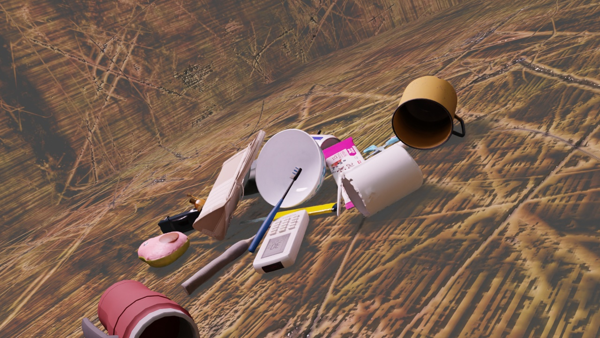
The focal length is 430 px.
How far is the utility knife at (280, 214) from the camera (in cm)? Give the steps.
Edges: (240, 222), (336, 207)
Real size across the view ≈ 16.9 cm
Size in pixels = √((336 − 240)² + (222 − 207)²) = 97 px
Depth = focal length × real size / size in pixels = 430 × 16.9 / 97 = 74.9 cm
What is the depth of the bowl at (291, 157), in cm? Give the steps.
Edges: (290, 129), (290, 207)
Real size across the view ≈ 14.7 cm
Size in pixels = 207 − 129 = 78 px
Depth = focal length × real size / size in pixels = 430 × 14.7 / 78 = 81.0 cm
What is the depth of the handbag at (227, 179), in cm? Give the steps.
Edges: (261, 129), (208, 236)
Real size across the view ≈ 21.8 cm
Size in pixels = √((261 − 208)² + (236 − 129)²) = 119 px
Depth = focal length × real size / size in pixels = 430 × 21.8 / 119 = 78.8 cm
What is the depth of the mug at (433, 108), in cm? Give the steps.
Edges: (391, 124), (464, 124)
Real size across the view ≈ 12.7 cm
Size in pixels = 464 − 391 = 73 px
Depth = focal length × real size / size in pixels = 430 × 12.7 / 73 = 74.8 cm
